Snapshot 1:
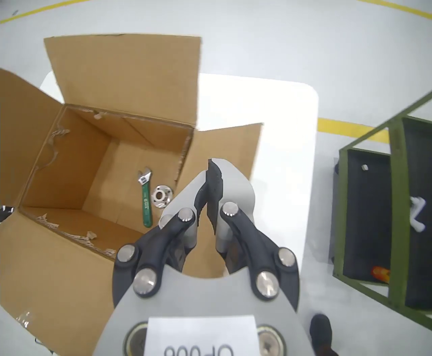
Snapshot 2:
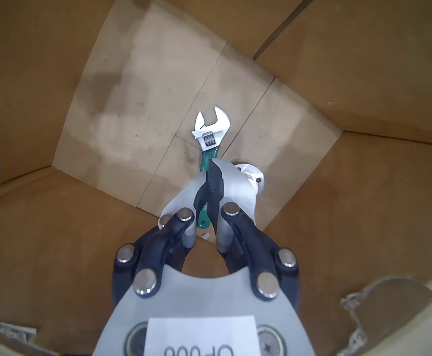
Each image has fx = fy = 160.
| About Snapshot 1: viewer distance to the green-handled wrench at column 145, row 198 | 40.7 cm |
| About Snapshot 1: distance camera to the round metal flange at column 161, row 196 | 41.1 cm |
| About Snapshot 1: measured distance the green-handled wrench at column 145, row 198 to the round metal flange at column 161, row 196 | 3.8 cm |
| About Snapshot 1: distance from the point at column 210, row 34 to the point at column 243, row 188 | 169.8 cm |
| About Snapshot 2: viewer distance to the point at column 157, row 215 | 22.0 cm |
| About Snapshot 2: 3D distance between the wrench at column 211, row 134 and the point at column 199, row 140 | 1.4 cm |
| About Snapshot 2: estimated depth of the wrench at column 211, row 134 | 18.1 cm |
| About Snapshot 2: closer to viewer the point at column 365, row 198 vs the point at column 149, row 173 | the point at column 365, row 198 |
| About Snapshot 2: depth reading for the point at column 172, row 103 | 17.6 cm |
